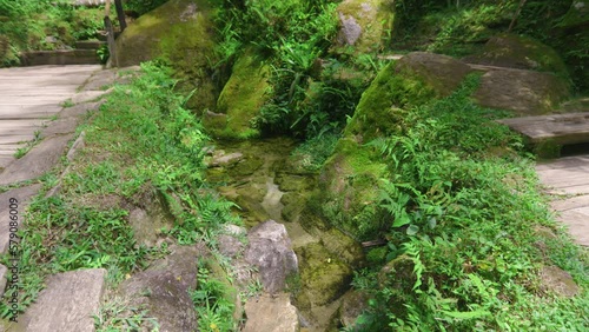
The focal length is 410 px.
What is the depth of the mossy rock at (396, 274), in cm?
292.6
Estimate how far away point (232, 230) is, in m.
4.152
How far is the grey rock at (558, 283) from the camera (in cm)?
244.9
